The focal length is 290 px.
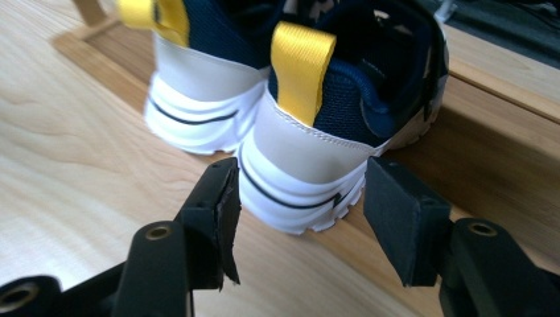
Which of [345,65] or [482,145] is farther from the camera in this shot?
[482,145]

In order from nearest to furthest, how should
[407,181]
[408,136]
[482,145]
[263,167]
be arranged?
[407,181] → [263,167] → [408,136] → [482,145]

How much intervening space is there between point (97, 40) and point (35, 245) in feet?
0.64

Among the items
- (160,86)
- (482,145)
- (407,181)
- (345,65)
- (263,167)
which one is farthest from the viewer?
(482,145)

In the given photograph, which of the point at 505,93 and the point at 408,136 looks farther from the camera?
the point at 505,93

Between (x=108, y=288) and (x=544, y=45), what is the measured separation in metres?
1.87

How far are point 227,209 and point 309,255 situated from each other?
113 mm

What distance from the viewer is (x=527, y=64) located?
28.6 cm

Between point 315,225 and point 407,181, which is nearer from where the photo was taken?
point 407,181

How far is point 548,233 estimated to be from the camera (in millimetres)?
190

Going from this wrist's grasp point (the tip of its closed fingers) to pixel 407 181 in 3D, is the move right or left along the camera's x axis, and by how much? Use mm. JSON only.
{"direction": "right", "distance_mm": 28}

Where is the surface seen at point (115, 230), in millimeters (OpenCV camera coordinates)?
(-105, 46, 183)

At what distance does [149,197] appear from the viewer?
196mm

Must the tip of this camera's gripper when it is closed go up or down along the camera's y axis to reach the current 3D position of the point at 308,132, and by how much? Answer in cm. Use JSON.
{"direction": "up", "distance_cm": 1.9}

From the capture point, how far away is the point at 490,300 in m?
0.05

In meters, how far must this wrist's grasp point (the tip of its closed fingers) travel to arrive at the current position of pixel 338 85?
0.04

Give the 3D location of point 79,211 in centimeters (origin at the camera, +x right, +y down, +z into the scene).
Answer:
(-13.2, 3.6, 18.9)

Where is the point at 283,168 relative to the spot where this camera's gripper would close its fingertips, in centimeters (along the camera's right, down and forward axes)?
(-0.7, -0.1, 4.0)

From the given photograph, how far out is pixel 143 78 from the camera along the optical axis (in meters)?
0.25

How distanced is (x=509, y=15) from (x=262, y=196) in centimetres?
190.4

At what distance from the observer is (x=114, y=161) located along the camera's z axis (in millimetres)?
210

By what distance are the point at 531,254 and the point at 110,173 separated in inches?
11.29

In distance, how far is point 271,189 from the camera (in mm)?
158

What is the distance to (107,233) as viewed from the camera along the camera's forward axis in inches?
7.15

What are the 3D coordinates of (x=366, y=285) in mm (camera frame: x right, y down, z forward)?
(52, 76, 171)

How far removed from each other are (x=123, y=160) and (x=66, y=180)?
0.04m

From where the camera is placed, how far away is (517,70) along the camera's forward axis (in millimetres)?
280
